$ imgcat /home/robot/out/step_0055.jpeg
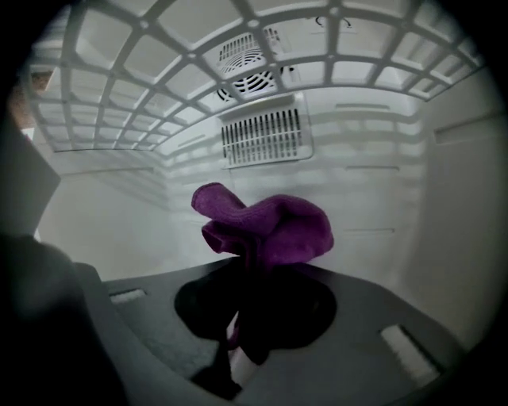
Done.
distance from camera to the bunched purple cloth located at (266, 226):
84 millimetres
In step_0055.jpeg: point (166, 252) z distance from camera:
173 millimetres
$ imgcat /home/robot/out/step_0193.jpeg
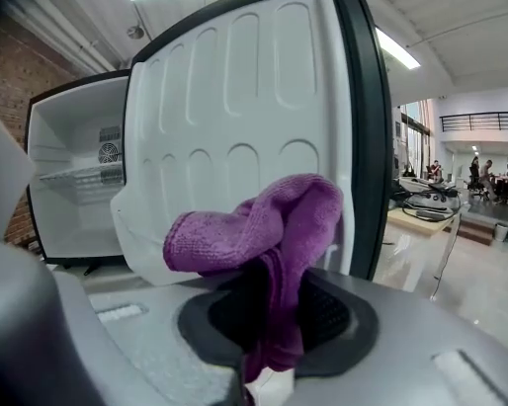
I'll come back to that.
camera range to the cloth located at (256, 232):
91 millimetres
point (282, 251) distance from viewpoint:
95 millimetres
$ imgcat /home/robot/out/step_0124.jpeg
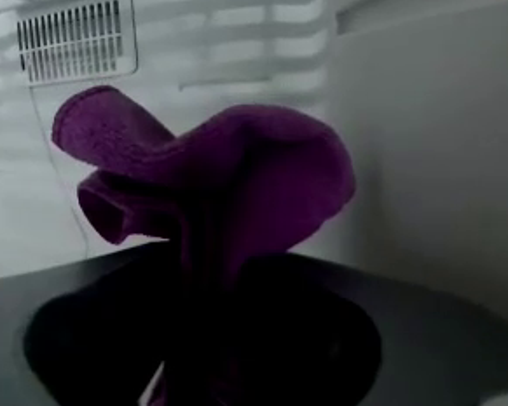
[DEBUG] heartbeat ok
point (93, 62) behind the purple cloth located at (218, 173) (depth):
43 millimetres
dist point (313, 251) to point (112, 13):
214 millimetres
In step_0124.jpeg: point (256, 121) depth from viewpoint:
85 millimetres
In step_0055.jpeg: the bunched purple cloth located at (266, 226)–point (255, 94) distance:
104 millimetres
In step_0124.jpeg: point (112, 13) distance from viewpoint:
117 millimetres
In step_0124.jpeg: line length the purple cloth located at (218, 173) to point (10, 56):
189 millimetres
